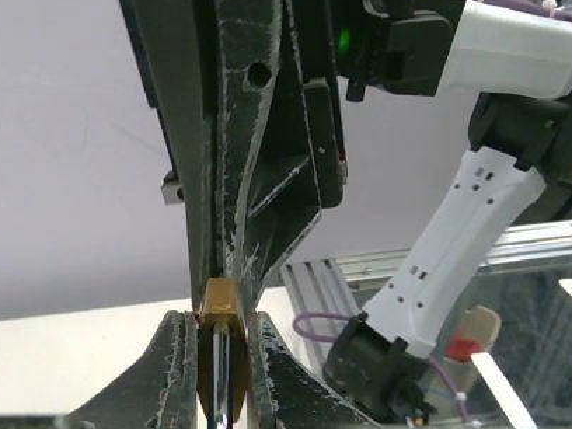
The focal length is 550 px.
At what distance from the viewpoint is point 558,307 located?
2.552 ft

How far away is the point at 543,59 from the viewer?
0.42m

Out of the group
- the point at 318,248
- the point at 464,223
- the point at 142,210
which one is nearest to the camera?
the point at 464,223

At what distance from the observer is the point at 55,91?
0.64m

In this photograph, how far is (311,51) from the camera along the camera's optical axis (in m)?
0.21

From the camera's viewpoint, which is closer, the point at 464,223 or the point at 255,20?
the point at 255,20

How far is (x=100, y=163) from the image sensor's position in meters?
0.69

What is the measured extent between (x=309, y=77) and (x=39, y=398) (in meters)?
0.57

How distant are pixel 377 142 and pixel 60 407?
1.738 ft

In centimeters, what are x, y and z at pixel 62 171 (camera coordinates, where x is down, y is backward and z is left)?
(-5.5, -68.7, 28.8)

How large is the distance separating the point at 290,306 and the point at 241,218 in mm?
619

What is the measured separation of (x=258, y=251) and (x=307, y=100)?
0.06 m

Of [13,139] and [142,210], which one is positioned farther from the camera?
[142,210]

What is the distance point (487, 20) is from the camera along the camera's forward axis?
36.6 centimetres

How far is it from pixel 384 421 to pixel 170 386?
0.48 meters

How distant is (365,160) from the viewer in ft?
2.57

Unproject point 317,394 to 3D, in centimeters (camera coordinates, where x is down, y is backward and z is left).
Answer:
(2.9, -8.8, -0.5)

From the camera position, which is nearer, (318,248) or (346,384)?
(346,384)

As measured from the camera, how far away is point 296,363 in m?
0.10

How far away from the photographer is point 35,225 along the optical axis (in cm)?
71.8

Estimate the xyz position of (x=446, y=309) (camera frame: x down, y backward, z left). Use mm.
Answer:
(86, -509, -144)

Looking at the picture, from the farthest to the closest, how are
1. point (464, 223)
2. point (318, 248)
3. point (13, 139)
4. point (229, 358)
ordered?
1. point (318, 248)
2. point (13, 139)
3. point (464, 223)
4. point (229, 358)

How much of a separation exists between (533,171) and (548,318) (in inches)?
14.29
